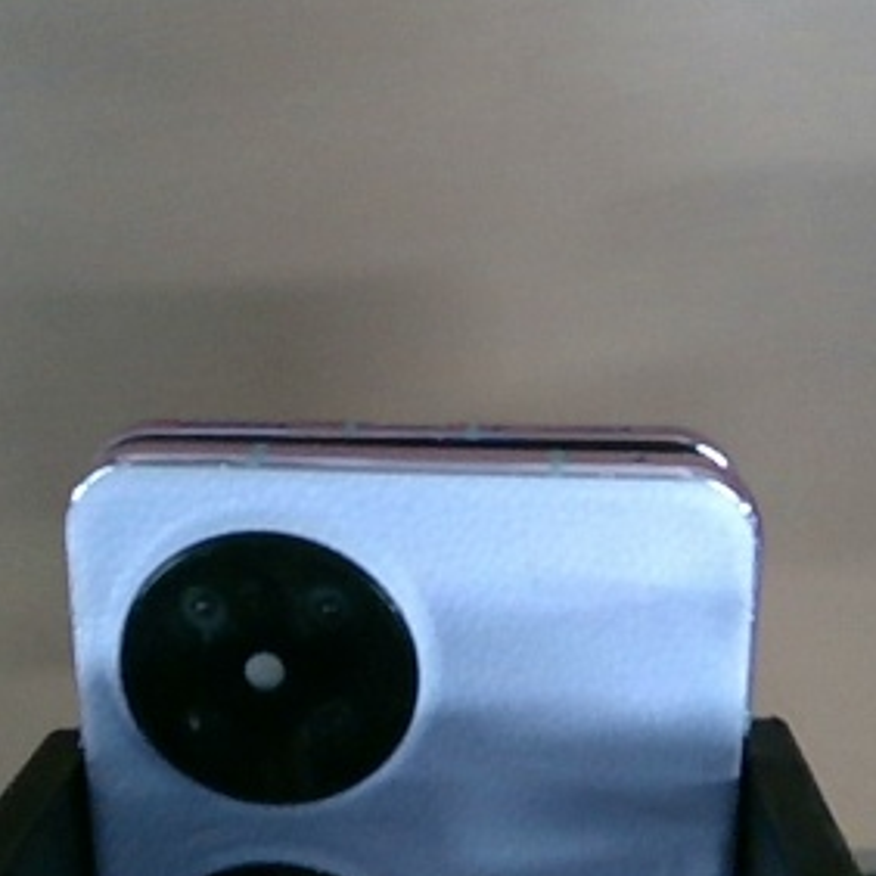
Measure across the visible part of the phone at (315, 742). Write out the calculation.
Actual span ≈ 7.2 cm
Opposite edges: (85, 742), (740, 742)
Apparent span = 740 − 85 = 655 px
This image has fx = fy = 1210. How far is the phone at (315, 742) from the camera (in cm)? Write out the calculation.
Depth = focal length × actual span / apparent span = 1210 × 7.2 / 655 = 13.3 cm
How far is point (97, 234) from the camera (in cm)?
24.2
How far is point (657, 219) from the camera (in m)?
0.24
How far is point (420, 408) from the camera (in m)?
0.26
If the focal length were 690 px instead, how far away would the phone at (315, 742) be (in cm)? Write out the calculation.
Depth = focal length × actual span / apparent span = 690 × 7.2 / 655 = 7.6 cm
